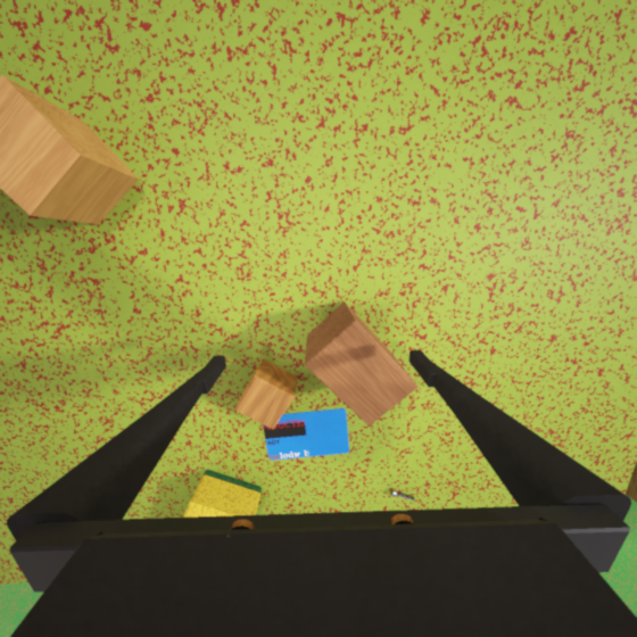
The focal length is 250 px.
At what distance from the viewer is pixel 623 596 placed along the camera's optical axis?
1.476 m

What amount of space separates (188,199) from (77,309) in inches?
5.64

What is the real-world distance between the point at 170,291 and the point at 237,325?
6.5cm

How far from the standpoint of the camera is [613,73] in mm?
188

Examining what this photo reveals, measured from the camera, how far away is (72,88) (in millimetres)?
185

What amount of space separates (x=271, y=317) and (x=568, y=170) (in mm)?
274

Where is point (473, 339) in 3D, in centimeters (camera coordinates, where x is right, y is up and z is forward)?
(14.7, -2.0, 23.9)

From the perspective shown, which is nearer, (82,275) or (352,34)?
(352,34)

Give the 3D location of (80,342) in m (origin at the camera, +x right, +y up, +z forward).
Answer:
(-0.221, -0.023, 0.234)

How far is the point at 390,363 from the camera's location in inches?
6.78

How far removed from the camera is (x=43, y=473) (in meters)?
0.270

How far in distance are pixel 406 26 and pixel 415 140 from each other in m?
0.072

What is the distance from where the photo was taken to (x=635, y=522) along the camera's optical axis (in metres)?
1.332

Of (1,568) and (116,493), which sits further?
(1,568)

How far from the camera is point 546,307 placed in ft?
0.763

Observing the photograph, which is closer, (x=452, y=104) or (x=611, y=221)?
(x=452, y=104)

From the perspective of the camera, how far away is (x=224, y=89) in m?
0.187
